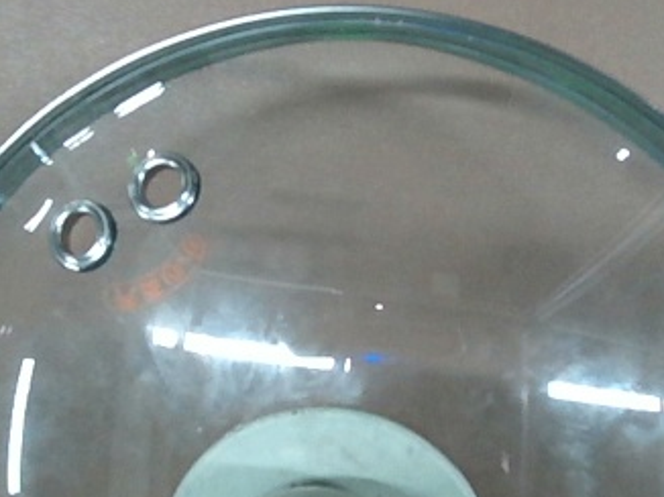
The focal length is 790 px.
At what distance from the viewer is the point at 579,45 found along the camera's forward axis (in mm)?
238

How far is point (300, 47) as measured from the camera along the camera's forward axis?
24.0cm

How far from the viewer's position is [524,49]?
20.3 centimetres

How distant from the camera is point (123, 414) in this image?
0.26 m

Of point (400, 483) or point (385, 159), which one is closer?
point (400, 483)

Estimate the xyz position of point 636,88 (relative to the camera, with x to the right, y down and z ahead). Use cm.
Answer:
(9.2, -4.8, 23.8)

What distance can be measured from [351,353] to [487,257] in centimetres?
5.3

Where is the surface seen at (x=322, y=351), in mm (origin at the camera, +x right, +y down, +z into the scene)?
(-3, 33, 253)

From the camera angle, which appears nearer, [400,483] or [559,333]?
[400,483]

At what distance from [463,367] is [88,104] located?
5.42 inches

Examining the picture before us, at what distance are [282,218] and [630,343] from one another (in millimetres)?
118

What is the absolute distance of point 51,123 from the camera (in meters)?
0.22

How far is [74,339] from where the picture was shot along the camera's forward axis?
0.844 ft

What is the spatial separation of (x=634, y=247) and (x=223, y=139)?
13.2 cm

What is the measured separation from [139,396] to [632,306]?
0.529ft

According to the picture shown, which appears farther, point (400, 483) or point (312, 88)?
point (312, 88)

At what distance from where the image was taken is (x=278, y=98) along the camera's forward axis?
24.4cm

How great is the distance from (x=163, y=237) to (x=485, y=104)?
0.11 m

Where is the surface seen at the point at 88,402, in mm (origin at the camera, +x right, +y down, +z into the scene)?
(-80, 51, 259)

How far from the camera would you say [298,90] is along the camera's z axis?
0.800 ft

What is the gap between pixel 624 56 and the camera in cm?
23.8
